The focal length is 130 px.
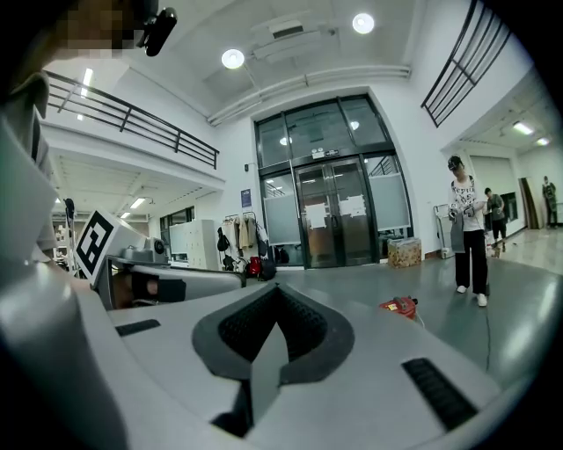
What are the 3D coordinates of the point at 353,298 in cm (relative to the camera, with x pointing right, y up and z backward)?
(105.4, -108.3, -153.9)

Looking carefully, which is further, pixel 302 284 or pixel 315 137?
pixel 315 137

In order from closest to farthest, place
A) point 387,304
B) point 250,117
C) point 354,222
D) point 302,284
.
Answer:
point 387,304 → point 302,284 → point 354,222 → point 250,117

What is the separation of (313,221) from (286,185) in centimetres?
119.9

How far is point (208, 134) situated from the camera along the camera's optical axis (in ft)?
11.391

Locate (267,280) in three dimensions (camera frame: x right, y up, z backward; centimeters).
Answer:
(-19.4, -130.8, -271.7)

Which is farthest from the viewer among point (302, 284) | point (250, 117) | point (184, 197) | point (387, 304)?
point (184, 197)

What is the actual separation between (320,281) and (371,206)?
6.555ft

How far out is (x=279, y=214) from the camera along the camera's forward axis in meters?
3.468

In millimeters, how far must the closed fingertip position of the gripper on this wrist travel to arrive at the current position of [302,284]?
2554

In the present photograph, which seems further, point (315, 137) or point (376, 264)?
point (315, 137)

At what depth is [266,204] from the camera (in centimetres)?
359.3

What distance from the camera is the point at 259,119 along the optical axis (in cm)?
370.2

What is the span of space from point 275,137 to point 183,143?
8.323 ft

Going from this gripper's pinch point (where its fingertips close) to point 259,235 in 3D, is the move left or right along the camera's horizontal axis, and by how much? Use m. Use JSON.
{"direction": "left", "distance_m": 0.378}

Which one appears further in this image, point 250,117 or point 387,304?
point 250,117

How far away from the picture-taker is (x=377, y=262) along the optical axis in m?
2.543

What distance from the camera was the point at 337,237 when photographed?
2.933m

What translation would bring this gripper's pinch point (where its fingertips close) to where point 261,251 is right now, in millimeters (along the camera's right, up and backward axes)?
(-326, -641, -2756)

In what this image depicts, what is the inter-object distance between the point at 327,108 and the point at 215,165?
148.62 inches

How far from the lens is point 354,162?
109.31 inches

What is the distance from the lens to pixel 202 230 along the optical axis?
11.083 ft

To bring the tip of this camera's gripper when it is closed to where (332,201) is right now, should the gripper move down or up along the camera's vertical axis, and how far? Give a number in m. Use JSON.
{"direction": "up", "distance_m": 0.489}

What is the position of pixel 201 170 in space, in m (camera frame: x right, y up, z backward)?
(-1.793, 1.187, -2.800)

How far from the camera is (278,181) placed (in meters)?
3.511

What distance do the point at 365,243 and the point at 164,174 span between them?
4.464m

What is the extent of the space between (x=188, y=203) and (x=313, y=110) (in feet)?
17.229
